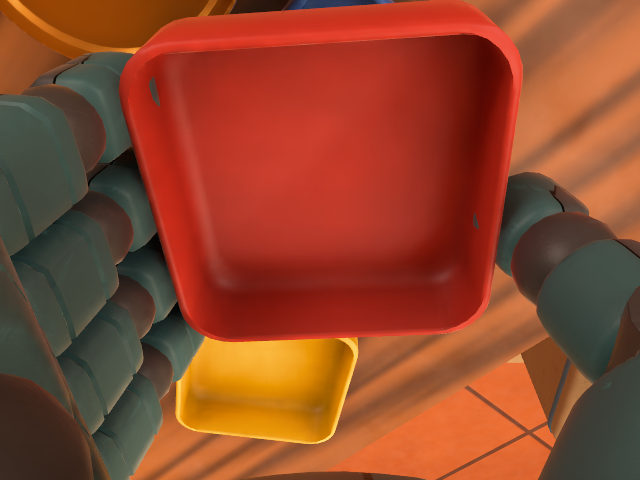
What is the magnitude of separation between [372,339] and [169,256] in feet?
0.635

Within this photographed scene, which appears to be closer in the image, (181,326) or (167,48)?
(167,48)

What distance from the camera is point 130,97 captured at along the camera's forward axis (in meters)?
0.131

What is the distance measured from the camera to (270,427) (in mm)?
341

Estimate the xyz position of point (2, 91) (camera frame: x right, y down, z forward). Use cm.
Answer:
(-14.2, -6.7, 24.0)

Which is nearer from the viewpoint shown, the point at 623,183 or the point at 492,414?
the point at 623,183

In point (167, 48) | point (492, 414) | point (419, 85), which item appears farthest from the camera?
point (492, 414)

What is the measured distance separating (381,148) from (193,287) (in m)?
0.076

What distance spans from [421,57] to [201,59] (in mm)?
62

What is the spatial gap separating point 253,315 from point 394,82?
0.294ft

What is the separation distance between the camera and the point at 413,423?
165.2cm

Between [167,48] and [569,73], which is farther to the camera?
[569,73]

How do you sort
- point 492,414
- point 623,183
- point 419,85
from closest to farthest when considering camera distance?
point 419,85
point 623,183
point 492,414

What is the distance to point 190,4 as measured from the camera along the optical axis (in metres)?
0.168

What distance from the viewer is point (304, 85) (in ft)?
0.510

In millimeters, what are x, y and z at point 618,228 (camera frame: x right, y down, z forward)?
(156, -6, 279)

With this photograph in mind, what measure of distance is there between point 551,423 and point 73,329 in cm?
97.3

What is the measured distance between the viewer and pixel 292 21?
13.0 centimetres

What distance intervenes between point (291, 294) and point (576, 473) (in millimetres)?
121

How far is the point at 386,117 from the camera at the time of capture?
0.528ft

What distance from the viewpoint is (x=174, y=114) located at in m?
0.159

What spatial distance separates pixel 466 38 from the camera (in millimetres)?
146

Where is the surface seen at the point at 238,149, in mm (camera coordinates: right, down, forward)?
(-26, -28, 167)
